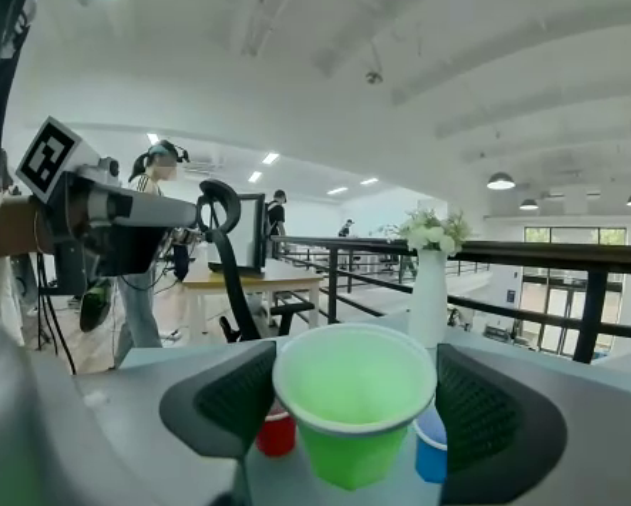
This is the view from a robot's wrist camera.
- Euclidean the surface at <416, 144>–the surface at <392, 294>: 3.07 m
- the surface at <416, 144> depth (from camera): 3.80 m
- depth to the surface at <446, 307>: 0.45 m
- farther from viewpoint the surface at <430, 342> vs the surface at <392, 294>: The surface at <392, 294>
